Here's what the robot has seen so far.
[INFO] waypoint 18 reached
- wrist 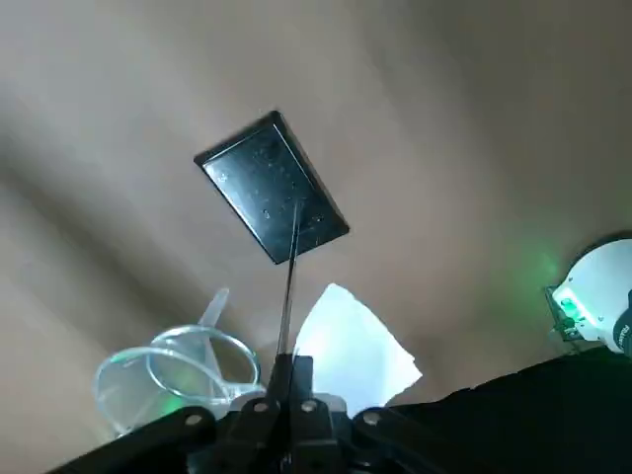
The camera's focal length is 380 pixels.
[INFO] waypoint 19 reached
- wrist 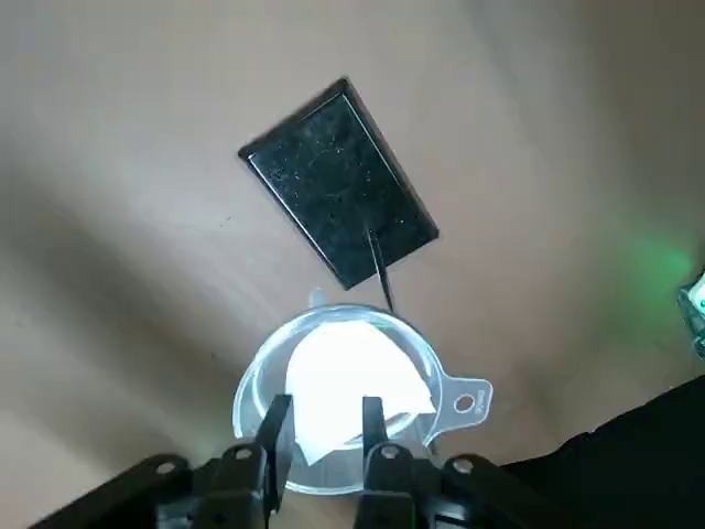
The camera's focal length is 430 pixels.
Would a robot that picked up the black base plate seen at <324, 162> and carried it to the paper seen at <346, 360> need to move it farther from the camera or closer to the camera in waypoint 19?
Closer.
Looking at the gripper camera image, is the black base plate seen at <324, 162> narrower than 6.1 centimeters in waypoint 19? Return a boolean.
False
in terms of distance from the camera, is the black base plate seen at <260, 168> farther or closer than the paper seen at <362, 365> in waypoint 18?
Farther.
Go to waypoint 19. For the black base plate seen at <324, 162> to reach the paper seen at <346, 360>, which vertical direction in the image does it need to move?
Down.
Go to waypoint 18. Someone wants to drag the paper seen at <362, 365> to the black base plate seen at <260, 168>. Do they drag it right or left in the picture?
Left.
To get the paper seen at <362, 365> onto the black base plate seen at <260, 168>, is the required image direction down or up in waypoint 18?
Up.
